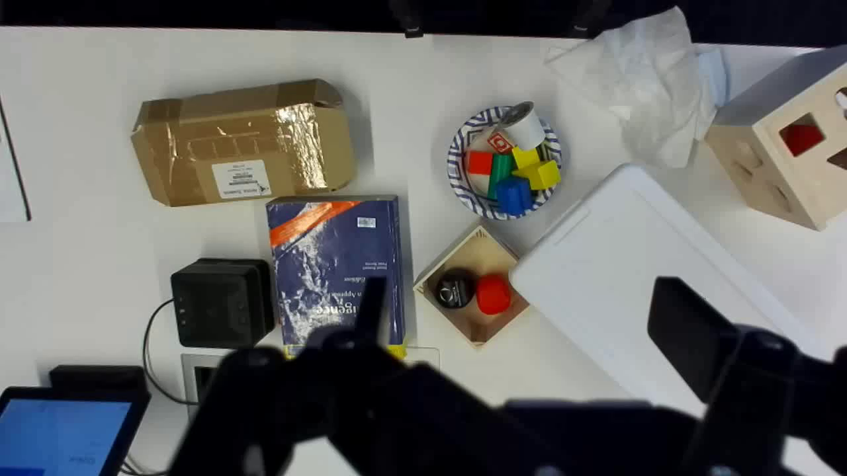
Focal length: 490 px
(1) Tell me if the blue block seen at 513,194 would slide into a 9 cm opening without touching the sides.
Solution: yes
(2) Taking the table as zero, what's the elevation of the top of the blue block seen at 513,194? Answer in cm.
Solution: about 3.6 cm
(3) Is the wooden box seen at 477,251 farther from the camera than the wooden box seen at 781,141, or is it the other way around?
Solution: the wooden box seen at 477,251
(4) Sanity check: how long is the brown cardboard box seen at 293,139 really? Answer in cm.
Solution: about 29.8 cm
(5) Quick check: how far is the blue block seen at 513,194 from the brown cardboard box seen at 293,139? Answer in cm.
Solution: about 30.4 cm
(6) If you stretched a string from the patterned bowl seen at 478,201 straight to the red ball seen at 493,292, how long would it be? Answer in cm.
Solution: about 13.3 cm
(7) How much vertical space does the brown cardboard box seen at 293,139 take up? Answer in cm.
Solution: about 7.3 cm
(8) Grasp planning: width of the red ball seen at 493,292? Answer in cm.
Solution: about 4.9 cm
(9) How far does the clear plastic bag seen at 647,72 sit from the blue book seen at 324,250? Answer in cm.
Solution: about 49.4 cm
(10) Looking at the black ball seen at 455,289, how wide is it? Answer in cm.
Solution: about 5.6 cm
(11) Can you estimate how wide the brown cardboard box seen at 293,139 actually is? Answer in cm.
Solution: about 14.7 cm
